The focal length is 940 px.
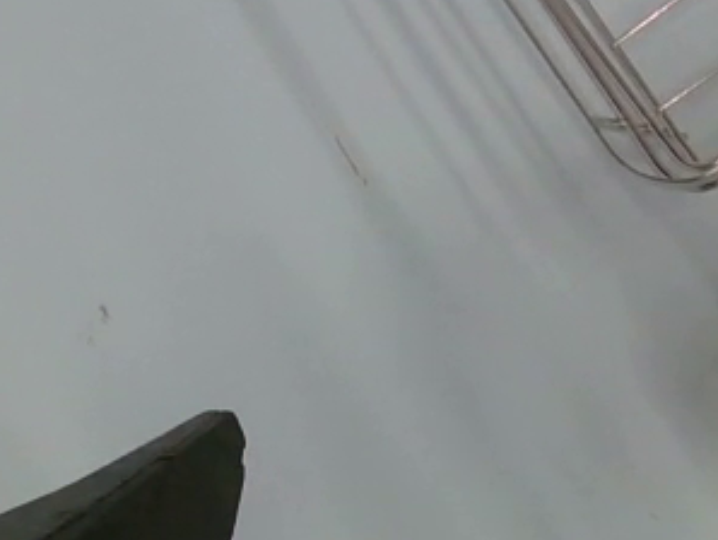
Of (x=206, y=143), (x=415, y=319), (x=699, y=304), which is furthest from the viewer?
(x=206, y=143)

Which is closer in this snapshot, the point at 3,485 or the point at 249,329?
the point at 249,329

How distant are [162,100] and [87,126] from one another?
4.2 cm

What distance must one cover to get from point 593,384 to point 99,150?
0.831 ft

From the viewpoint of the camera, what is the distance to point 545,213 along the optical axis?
364 mm

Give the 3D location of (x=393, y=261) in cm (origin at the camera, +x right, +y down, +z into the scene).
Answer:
(1.5, -0.3, 39.1)

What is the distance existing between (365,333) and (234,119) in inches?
4.45

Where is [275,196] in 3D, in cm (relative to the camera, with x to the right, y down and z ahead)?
(-3.5, -3.1, 41.7)

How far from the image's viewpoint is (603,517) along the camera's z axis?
34.7 cm

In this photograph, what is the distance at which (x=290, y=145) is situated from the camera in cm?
41.5

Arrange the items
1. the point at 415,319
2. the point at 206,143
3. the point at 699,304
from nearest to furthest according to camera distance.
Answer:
the point at 699,304 < the point at 415,319 < the point at 206,143

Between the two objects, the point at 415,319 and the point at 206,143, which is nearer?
the point at 415,319

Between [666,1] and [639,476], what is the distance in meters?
0.183

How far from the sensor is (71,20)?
469 mm

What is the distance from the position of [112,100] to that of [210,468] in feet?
1.133

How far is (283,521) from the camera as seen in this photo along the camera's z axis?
1.334 ft

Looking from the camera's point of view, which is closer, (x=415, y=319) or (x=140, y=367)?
(x=415, y=319)

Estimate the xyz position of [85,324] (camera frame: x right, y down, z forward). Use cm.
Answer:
(-12.5, 2.6, 45.6)

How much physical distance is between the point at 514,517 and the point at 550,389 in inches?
2.10

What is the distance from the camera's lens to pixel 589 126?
0.359 metres

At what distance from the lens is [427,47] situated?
15.35 inches

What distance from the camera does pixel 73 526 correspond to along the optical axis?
4.04 inches

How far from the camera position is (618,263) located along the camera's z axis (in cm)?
35.1
